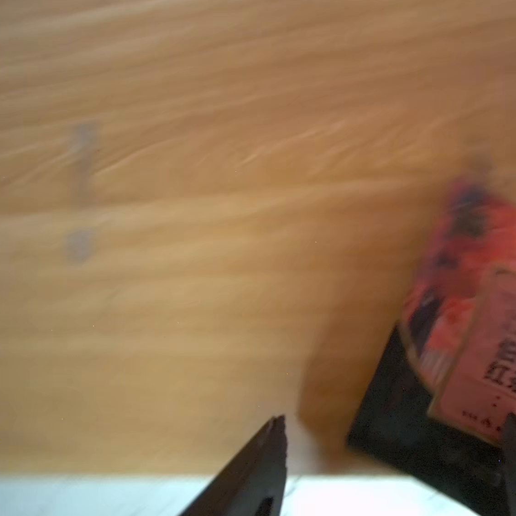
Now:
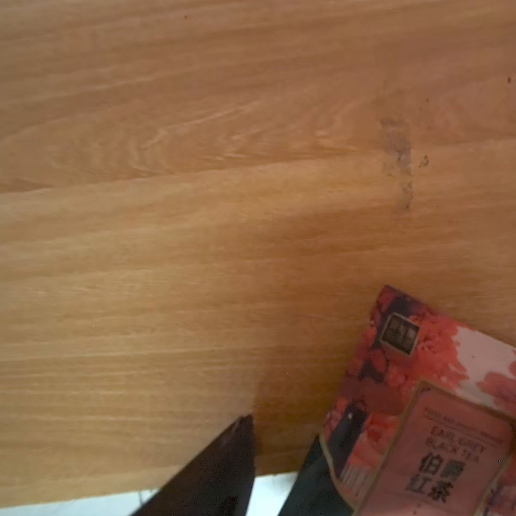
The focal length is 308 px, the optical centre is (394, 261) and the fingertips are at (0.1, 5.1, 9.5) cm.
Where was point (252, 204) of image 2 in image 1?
[336, 219]
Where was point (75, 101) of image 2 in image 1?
[184, 122]
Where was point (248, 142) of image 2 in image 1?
[335, 159]
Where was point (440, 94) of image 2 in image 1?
out of view
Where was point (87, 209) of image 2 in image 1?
[193, 220]
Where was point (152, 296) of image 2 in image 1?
[244, 302]
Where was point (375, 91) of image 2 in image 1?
[460, 109]
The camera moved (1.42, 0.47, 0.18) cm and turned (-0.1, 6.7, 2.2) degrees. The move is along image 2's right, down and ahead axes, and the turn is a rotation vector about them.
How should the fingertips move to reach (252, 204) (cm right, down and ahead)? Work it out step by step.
In image 1: (336, 219)
Lens distortion: small
With the camera's turn undone = (336, 219) rotated by (0.1, -6.7, -2.2) degrees = (296, 220)
Disparity in x = 296 - 252 = 44 px
Pixels from centre = 296 - 394 = -98 px
Depth = (focal length * move right - pixels from centre * move ahead) / disparity = (308 * 1.42 - (-98) * 0.18) / 44 = (437.36 - (-17.64)) / 44 = 455 / 44 = 10.3 cm
Right of the camera = (x - centre x) * depth / focal length = (252 - 394) * 10.3 / 308 = -4.7 cm
Down from the camera = (y - centre y) * depth / focal length = (204 - 261) * 10.3 / 308 = -1.9 cm
Offset = (right, down, depth) - fingertips = (-4.7, -1.9, 10.3) - (0.1, 5.1, 9.5) = (-4.8, -7.0, 0.8) cm
Is that point where the fingertips would close? no
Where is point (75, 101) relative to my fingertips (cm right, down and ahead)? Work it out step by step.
In image 1: (184, 122)
Lens distortion: small
With the camera's turn undone = (184, 122) rotated by (0.1, -6.7, -2.2) degrees = (120, 118)
Disparity in x = 120 - 75 = 45 px
Pixels from centre = 120 - 394 = -274 px
Depth = (focal length * move right - pixels from centre * move ahead) / disparity = (308 * 1.42 - (-274) * 0.18) / 45 = (437.36 - (-49.32)) / 45 = 486.68 / 45 = 10.8 cm
Right of the camera: about -11.3 cm
Down from the camera: about -5.2 cm
Offset = (right, down, depth) - fingertips = (-11.3, -5.2, 10.8) - (0.1, 5.1, 9.5) = (-11.4, -10.3, 1.3) cm
Is that point where the fingertips would close? no
